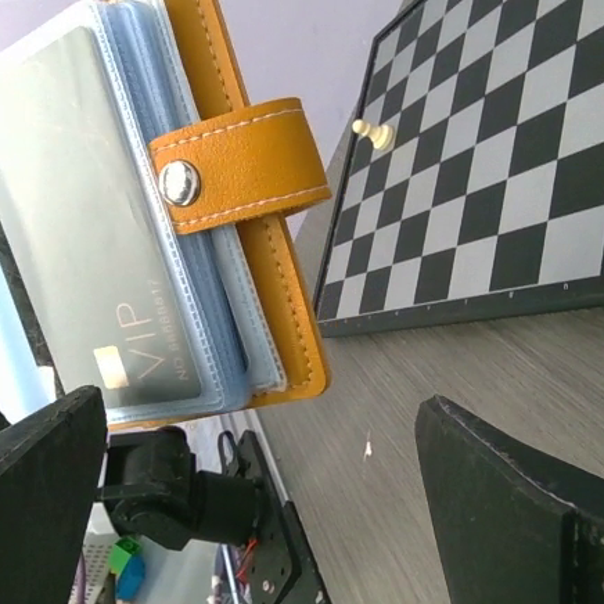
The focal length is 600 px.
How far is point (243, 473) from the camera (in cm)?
61.5
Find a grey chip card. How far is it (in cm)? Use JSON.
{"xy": [38, 123], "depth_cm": 14.0}
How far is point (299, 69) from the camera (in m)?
0.676
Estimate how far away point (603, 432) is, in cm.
27.3
